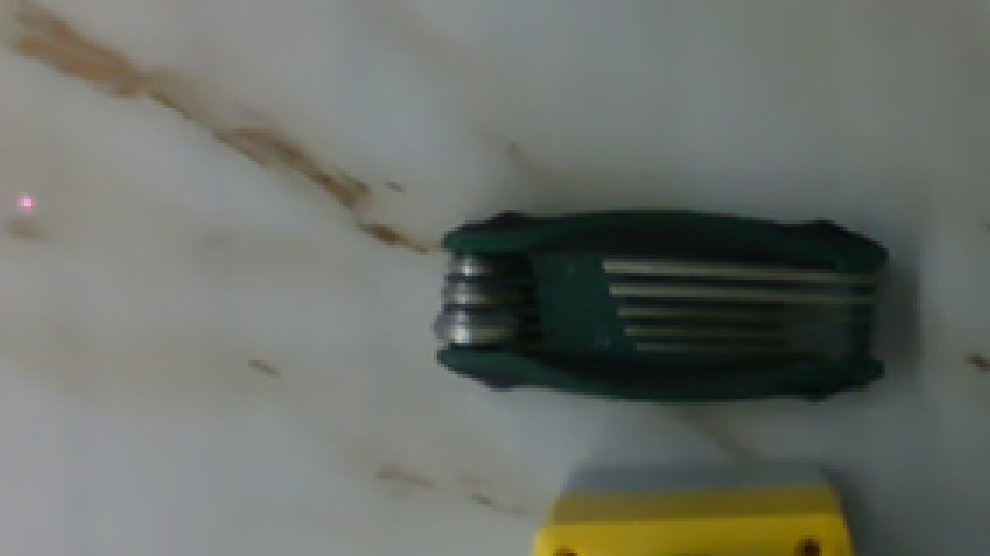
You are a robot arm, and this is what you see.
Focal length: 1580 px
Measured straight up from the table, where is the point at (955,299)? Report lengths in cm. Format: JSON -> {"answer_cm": 0.0}
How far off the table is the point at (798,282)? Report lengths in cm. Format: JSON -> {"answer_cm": 1.7}
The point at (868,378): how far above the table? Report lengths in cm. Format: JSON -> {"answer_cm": 1.5}
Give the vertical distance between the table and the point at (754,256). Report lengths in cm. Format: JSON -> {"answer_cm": 1.8}
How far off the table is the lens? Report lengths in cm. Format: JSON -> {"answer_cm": 41.0}
